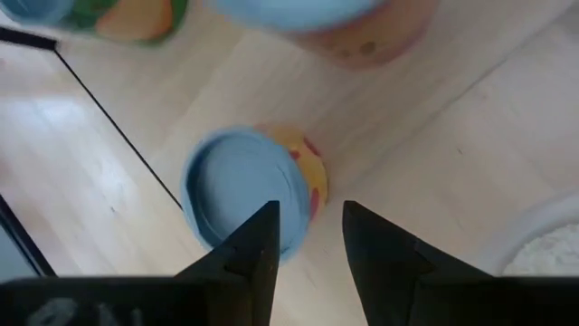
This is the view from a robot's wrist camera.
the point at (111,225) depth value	29.2 centimeters
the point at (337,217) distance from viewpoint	19.9 centimeters
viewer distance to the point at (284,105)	15.2 centimeters
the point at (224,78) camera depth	16.2 centimeters
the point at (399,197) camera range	18.2 centimeters
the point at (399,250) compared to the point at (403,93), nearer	the point at (399,250)
